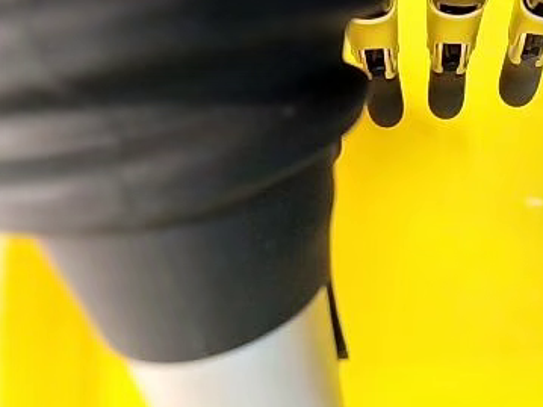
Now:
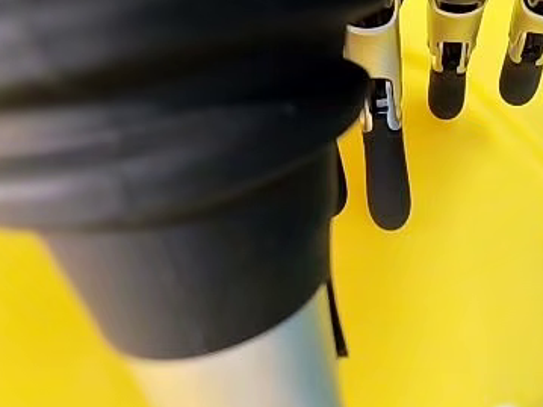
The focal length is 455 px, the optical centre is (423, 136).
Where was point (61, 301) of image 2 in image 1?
hidden
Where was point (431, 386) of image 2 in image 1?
[536, 206]
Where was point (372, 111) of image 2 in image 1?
on the gripper
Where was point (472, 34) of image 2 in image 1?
on the gripper
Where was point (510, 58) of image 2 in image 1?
on the gripper
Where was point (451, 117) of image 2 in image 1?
on the gripper
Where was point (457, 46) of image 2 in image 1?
on the gripper
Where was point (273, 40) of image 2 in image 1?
on the gripper
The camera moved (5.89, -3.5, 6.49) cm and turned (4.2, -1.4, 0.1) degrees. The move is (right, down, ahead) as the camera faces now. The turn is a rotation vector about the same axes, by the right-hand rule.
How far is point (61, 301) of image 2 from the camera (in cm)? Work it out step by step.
Match in image 1: hidden, so can't triangulate
Depth by eye ≈ 13.8 cm
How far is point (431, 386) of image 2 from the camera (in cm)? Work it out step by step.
Match in image 1: (536, 206)
Lens distortion: small
With the camera's turn undone = (536, 206) rotated by (-4.2, 1.4, -0.1) degrees = (550, 241)
Shift in y = 241 − 386 = -145 px
Pixels from centre = 241 − 136 = 105 px
Depth = (focal length × move down − pixels from centre × move ahead) / shift = (455 × (-3.5) − 105 × 6.49) / (-145) = (-1592.5 − 681.45) / (-145) = -2273.95 / (-145) = 15.7 cm
